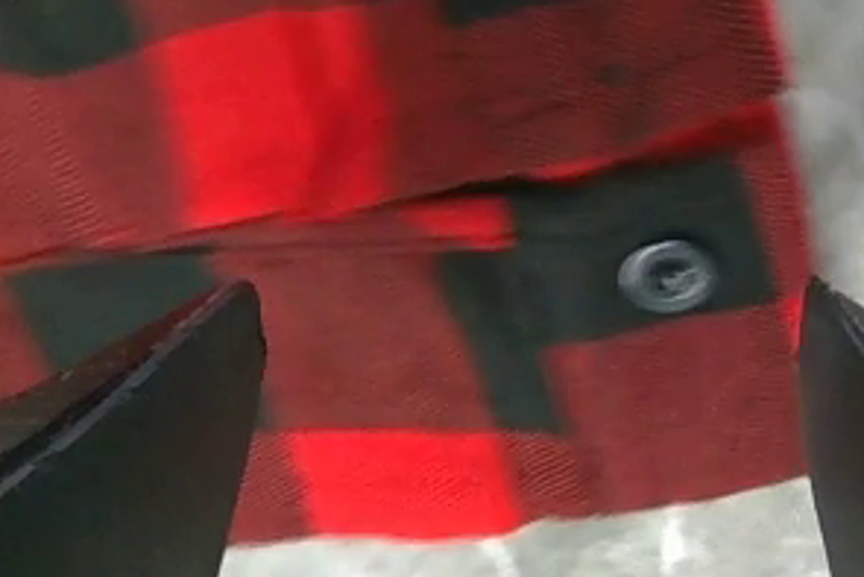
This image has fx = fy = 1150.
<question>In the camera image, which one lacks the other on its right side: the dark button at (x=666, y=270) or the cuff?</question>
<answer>the dark button</answer>
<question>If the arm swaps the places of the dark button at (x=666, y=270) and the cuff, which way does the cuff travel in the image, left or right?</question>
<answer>right</answer>
